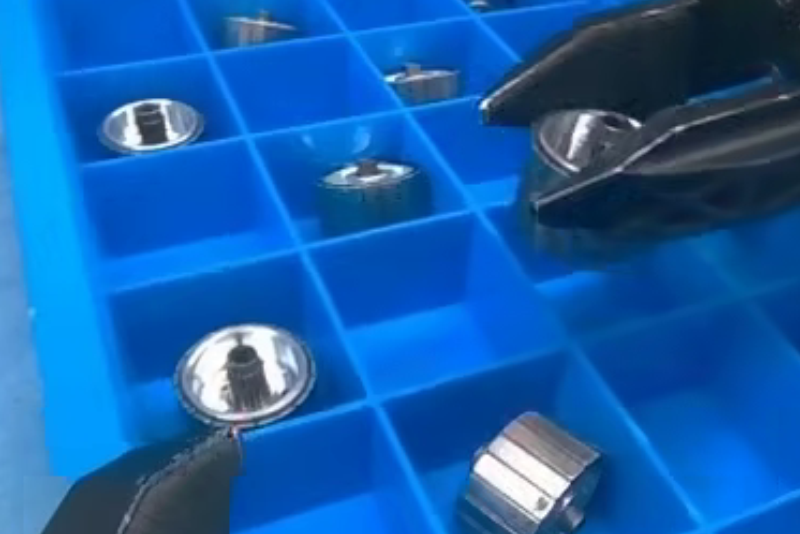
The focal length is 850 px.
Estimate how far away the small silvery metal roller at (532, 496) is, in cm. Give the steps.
Real size: about 3.1 cm
Edges: (475, 458), (577, 526)
Size in the image = sqrt((577 - 475)^2 + (526 - 458)^2) = 123 px
Depth = focal length * real size / size in the image = 850 * 3.1 / 123 = 21.4 cm
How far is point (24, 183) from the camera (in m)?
0.232
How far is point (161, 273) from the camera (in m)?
0.266
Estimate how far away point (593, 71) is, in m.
0.212
